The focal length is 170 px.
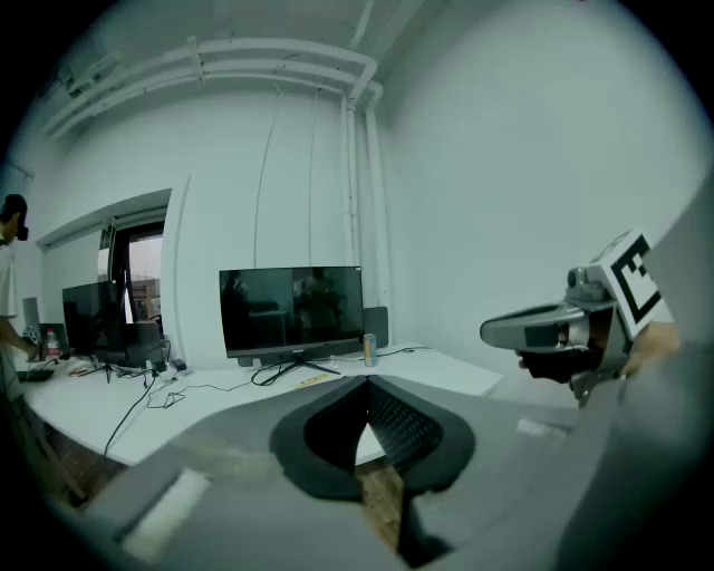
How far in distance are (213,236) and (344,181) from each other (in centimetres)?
80.1

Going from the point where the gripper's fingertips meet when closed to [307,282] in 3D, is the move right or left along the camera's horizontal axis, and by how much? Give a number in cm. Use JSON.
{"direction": "left", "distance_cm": 22.9}

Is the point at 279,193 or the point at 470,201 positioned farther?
the point at 279,193

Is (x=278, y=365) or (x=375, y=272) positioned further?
(x=375, y=272)

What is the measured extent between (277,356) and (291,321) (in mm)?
223

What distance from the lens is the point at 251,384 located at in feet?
1.806

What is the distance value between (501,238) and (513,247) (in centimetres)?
6.3

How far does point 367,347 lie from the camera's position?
707 mm

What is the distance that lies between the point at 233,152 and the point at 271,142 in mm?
248

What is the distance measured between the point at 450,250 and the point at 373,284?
1.581 feet

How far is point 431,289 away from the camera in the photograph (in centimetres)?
90.7

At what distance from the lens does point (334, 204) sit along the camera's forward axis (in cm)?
96.0

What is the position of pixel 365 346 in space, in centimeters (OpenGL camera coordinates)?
(2.1, -26.0, -71.6)

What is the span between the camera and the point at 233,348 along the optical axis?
572 mm

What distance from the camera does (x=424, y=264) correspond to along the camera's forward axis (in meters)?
0.942

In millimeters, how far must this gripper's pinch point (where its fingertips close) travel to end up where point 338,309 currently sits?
625

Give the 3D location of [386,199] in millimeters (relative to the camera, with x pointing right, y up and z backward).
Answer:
(175, 596, -1051)

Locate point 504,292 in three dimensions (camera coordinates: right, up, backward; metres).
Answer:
(0.574, -0.022, -0.550)

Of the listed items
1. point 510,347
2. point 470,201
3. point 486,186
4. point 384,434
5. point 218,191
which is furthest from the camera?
point 218,191

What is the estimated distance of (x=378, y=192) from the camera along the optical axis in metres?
0.984

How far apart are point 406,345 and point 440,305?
32.3 cm

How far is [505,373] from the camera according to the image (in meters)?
0.525

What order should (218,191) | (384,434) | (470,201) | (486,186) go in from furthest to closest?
(218,191)
(470,201)
(486,186)
(384,434)

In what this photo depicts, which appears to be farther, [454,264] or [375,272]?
[375,272]

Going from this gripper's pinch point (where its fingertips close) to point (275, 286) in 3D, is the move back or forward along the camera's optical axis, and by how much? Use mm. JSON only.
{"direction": "forward", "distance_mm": 527}

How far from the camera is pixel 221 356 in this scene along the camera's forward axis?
0.705 metres

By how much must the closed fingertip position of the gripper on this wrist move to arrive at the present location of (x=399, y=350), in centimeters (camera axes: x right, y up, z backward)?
(20.9, -29.7, -77.1)
